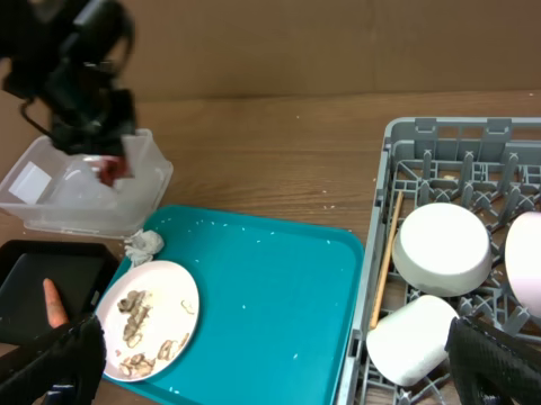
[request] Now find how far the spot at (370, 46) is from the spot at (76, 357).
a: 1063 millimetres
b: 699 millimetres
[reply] b
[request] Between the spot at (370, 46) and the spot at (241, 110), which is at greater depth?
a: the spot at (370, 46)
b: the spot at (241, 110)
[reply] b
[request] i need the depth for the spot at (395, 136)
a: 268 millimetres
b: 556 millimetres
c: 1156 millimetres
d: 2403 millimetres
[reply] b
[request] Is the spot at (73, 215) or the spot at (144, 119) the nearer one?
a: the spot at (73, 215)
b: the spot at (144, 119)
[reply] a
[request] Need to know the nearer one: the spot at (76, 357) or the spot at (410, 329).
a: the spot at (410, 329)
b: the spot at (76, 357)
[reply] b
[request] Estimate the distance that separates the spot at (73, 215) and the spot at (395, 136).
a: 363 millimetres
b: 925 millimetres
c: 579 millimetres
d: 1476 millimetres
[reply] c
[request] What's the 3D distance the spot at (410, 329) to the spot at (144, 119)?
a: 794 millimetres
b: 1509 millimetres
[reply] a
